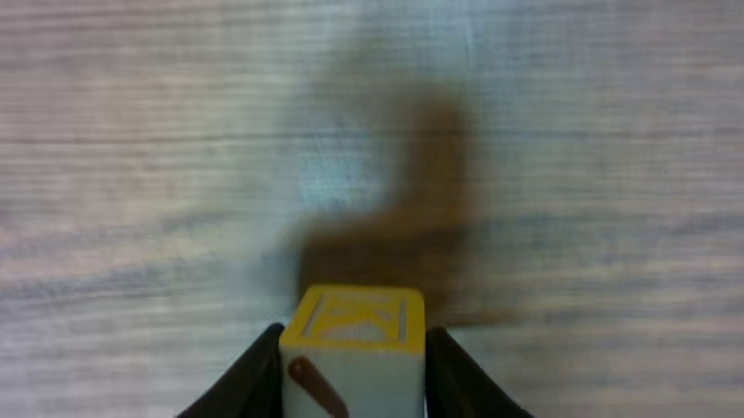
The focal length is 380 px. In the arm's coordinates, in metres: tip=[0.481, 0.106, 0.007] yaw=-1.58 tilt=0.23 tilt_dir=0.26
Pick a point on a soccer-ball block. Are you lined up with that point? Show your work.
Soccer-ball block: pixel (355, 332)
Spot straight below the gripper: (367, 345)
Error right in the picture ≈ -0.002 m
Error up in the picture ≈ 0.010 m
Picture right, in the arm's axes = (cos(yaw), sin(yaw)) = (cos(-1.58), sin(-1.58)) = (-0.009, -1.000)
Picture up, in the arm's axes = (-sin(yaw), cos(yaw)) = (1.000, -0.009)
Move = error right · picture right + error up · picture up = -0.002 · (-0.009, -1.000) + 0.010 · (1.000, -0.009) = (0.010, 0.002) m
Goal = tip + move = (0.481, 0.106) + (0.010, 0.002) = (0.491, 0.108) m
Distance to move = √(0.010² + 0.002²) = 0.010 m
Lined up (within 0.02 m)? 0.010 < 0.02, so yes
